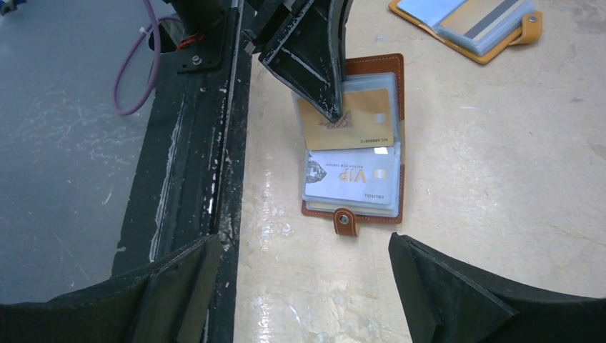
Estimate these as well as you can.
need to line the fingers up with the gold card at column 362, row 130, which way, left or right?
right

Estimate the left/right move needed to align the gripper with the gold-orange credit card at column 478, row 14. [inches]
8.5 inches right

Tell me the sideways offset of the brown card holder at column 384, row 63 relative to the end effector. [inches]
2.7 inches right

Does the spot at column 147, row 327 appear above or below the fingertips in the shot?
below

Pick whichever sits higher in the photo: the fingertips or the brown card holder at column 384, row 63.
the brown card holder at column 384, row 63

